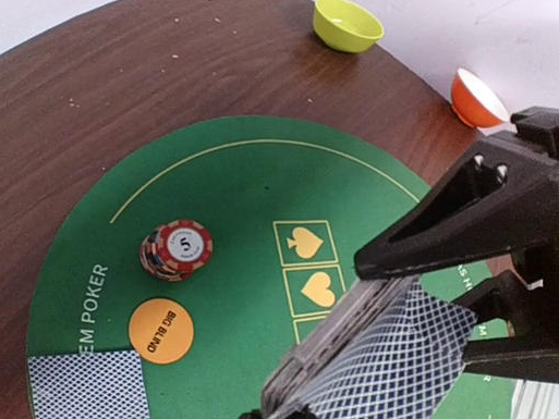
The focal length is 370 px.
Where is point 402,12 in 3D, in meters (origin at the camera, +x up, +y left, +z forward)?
(0.355, -0.218, 0.569)

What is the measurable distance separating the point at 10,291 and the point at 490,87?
2.378ft

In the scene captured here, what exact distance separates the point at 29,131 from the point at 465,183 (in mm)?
364

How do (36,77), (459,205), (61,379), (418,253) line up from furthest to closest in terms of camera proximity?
(36,77)
(61,379)
(459,205)
(418,253)

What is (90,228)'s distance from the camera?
27.3cm

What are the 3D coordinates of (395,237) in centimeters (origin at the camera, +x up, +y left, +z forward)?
(-1.0, -4.3, 13.1)

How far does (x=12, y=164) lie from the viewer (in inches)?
10.85

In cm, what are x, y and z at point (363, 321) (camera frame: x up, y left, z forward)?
(-3.6, -2.7, 11.1)

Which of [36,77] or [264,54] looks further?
[264,54]

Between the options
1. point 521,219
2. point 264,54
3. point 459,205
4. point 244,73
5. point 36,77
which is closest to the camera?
point 521,219

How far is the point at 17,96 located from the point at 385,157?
425 millimetres

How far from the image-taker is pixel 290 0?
570 mm

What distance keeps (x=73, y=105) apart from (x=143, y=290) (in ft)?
0.699

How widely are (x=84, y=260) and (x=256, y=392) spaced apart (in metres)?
0.168

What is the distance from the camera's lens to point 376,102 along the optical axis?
48.4 centimetres

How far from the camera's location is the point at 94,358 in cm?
22.3

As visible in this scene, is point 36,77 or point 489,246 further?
point 36,77

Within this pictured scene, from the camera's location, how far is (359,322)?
109mm

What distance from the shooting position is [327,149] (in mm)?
401

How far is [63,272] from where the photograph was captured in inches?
9.75

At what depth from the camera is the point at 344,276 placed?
0.327 meters

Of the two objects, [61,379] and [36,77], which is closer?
[61,379]

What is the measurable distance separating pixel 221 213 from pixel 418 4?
517mm
